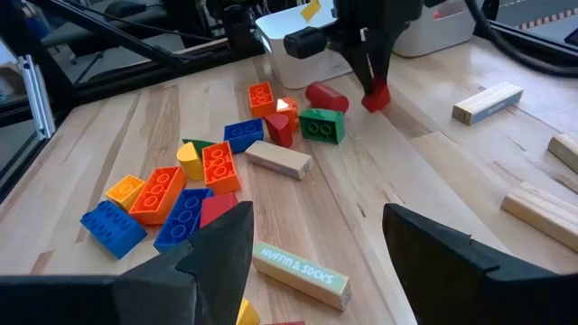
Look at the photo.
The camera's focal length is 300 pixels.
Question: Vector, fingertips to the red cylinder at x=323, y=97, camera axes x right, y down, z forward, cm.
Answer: [2.7, -10.1, 25.4]

